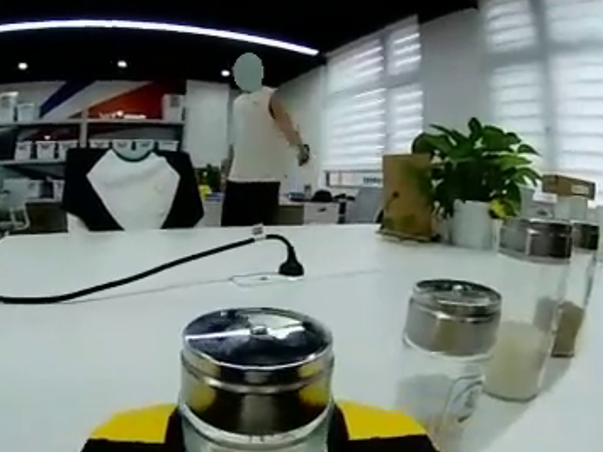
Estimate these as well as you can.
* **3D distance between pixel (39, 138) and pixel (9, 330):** 498 centimeters
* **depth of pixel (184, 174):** 115 centimeters
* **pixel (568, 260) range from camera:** 18 centimeters
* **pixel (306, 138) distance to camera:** 475 centimeters
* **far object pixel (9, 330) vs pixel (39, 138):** Pixel (39, 138)
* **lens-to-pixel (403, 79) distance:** 320 centimeters
